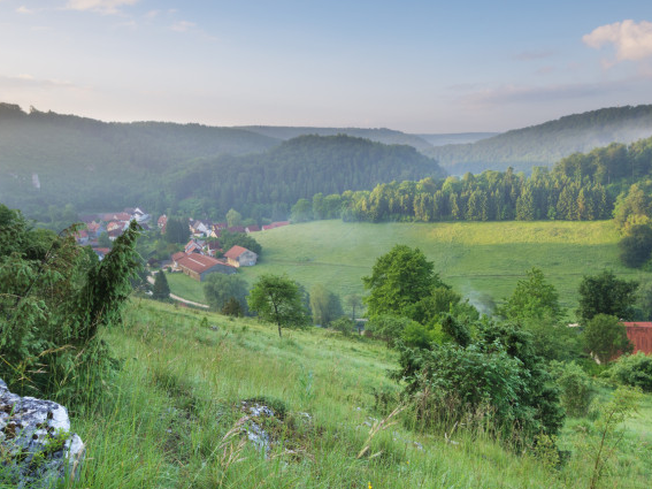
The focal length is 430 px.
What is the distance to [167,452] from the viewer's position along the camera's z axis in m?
3.26

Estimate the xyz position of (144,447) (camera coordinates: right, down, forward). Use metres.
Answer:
(-1.27, 1.42, 2.92)

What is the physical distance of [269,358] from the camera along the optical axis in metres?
10.4

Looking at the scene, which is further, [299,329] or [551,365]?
[299,329]

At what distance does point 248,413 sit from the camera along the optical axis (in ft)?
15.3

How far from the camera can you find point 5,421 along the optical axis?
238cm

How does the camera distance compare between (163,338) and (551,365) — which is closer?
(163,338)

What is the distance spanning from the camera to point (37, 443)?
2.31m

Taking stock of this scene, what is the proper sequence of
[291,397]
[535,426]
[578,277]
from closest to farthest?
[291,397]
[535,426]
[578,277]

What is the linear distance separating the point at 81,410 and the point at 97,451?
1.23m

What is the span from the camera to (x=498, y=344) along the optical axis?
8207 mm

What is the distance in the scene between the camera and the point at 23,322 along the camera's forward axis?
3.78m

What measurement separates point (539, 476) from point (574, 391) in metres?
16.9

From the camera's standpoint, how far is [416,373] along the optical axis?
339 inches

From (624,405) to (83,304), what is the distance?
728 cm

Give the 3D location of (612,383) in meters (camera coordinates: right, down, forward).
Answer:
(17.02, 8.35, 25.88)

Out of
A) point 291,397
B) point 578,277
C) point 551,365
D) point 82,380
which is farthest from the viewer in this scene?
point 578,277

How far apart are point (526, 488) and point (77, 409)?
14.5 ft

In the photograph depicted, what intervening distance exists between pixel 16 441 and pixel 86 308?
2.04 meters

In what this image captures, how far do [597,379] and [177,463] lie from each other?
3530cm

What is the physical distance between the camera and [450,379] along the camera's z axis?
762cm

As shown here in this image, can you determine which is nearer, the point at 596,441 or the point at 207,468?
the point at 207,468

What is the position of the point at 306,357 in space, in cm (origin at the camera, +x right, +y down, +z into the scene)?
(-81, 451, 1689)
